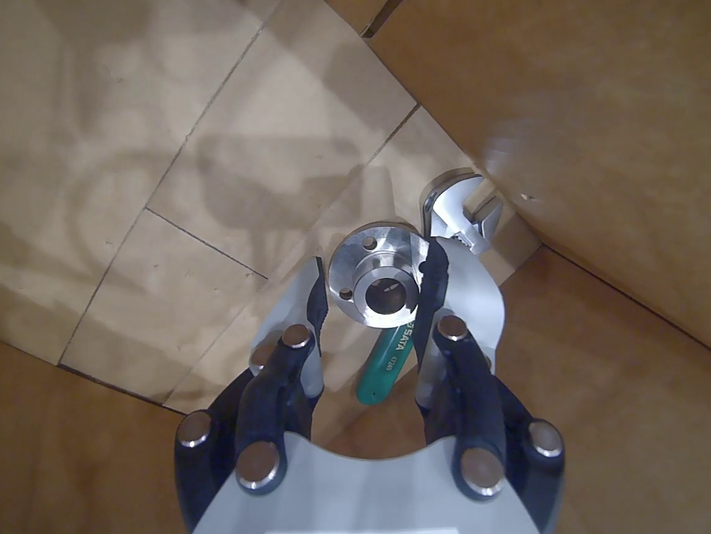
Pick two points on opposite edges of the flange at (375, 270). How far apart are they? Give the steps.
Actual size ≈ 5.3 cm
Opposite edges: (365, 325), (385, 221)
Size in pixels = √((385 - 365)² + (325 - 221)²) = 106 px
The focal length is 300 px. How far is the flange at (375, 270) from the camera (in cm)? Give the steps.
Depth = focal length × actual size / size in pixels = 300 × 5.3 / 106 = 15.0 cm
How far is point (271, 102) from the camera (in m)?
0.118
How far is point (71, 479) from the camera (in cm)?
12.2
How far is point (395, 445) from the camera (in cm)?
17.7
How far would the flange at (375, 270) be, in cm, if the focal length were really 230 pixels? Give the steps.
Depth = focal length × actual size / size in pixels = 230 × 5.3 / 106 = 11.5 cm
